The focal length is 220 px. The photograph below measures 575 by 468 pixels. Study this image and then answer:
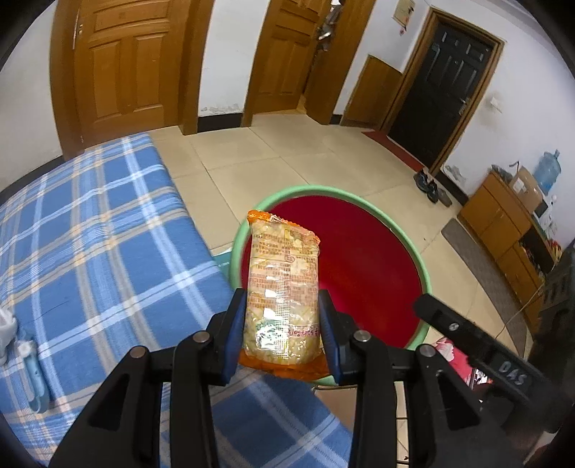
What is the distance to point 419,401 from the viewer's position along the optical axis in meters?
0.046

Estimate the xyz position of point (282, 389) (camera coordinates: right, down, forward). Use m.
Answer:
(-0.002, 0.102, 0.125)

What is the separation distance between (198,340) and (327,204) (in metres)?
0.265

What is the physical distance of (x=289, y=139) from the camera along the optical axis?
5.209 ft

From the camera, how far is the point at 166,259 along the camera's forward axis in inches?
6.37

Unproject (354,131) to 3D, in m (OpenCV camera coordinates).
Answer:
(0.769, -1.172, 2.145)

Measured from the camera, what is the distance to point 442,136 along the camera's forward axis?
6.126 feet

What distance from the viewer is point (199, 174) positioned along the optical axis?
1.094 m

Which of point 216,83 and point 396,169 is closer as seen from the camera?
point 216,83

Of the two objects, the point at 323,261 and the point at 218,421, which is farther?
the point at 323,261

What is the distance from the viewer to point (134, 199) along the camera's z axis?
18.8 cm

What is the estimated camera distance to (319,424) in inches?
4.39

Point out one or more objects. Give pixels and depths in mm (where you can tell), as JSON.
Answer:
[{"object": "low wooden cabinet", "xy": [500, 216]}, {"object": "bin", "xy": [413, 248], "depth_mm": 263}, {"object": "blue checked bed", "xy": [90, 234]}, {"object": "noodle packet", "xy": [282, 288], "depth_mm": 112}]

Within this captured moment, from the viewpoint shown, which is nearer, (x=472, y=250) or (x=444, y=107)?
(x=472, y=250)

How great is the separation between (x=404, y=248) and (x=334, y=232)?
11.5 cm

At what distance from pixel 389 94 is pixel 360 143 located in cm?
94.0

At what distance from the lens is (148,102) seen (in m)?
1.106

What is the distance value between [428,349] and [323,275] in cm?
38.8
